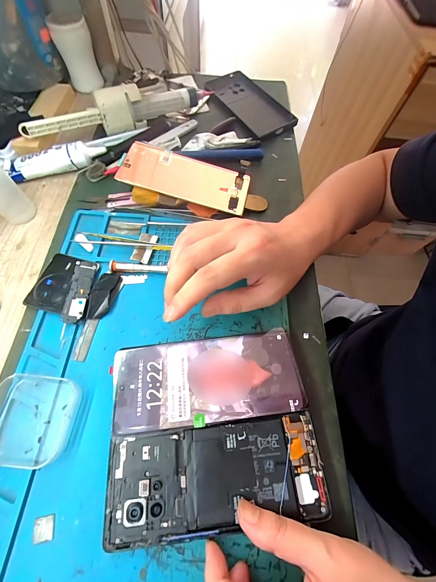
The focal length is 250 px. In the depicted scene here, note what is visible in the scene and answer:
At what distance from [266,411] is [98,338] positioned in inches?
6.64

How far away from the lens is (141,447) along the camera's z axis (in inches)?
7.77

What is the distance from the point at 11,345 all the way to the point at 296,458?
0.276 meters

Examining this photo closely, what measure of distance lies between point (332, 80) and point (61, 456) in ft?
3.977

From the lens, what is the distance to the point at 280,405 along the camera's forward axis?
0.695ft

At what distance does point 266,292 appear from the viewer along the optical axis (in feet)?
0.702

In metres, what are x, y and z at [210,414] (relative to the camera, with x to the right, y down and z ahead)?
(-0.006, 0.102, 0.207)

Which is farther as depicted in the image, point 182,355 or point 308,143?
point 308,143

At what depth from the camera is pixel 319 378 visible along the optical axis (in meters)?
0.235

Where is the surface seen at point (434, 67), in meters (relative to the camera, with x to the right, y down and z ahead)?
(0.426, -0.439, 0.493)

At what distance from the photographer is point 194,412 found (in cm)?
20.8

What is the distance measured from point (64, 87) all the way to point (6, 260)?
12.24 inches

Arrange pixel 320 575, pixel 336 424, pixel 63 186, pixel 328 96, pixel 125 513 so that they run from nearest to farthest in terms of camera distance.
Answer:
pixel 320 575, pixel 125 513, pixel 336 424, pixel 63 186, pixel 328 96

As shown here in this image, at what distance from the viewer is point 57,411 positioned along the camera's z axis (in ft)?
0.678

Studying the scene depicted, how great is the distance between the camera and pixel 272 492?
7.40 inches

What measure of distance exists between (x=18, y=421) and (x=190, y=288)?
18.1cm

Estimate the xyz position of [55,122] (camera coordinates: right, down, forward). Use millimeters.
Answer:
(-214, -221, 329)

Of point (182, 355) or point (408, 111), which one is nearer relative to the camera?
point (182, 355)

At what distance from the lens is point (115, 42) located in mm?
401

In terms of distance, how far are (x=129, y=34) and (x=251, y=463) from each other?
0.586 meters

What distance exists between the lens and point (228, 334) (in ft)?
0.813

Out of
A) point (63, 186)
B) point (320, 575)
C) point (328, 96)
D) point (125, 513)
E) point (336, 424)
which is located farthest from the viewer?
point (328, 96)

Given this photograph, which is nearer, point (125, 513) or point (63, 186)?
point (125, 513)
